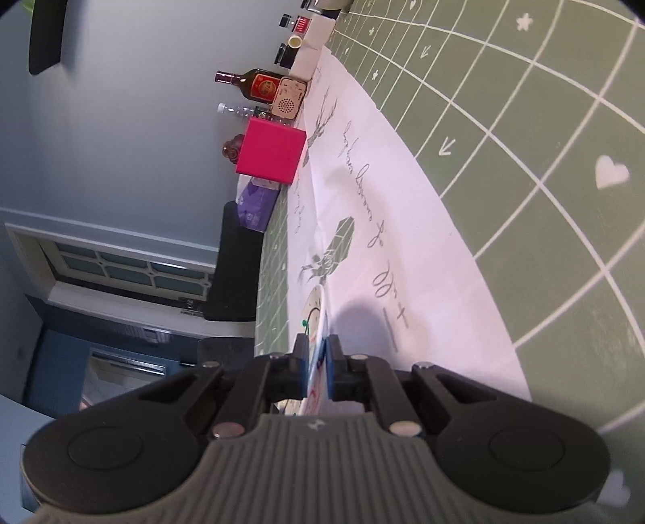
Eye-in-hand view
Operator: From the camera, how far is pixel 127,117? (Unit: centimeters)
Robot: ~75.6 centimeters
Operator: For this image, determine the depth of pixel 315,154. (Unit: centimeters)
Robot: ~44.2 centimeters
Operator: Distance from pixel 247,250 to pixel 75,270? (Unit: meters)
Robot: ~1.659 meters
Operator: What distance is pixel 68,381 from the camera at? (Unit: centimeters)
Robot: ~169.9 centimeters
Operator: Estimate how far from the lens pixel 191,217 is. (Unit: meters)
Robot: ~1.129 meters
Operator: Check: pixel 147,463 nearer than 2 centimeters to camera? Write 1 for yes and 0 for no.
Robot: 0
